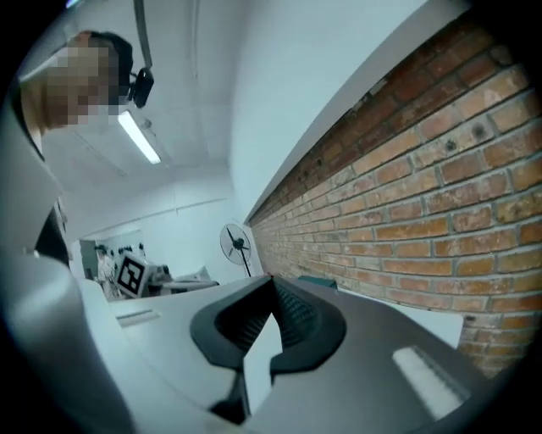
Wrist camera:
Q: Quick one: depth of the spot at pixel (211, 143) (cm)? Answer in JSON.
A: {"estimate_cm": 225.7}
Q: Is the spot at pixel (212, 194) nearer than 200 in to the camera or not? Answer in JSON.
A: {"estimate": true}
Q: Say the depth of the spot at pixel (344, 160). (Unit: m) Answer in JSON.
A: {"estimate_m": 0.426}
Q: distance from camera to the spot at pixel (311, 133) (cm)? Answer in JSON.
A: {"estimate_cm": 40.1}
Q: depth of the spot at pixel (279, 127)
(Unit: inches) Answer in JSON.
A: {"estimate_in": 20.6}
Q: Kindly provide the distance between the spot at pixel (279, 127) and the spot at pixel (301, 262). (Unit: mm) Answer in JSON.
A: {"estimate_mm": 884}
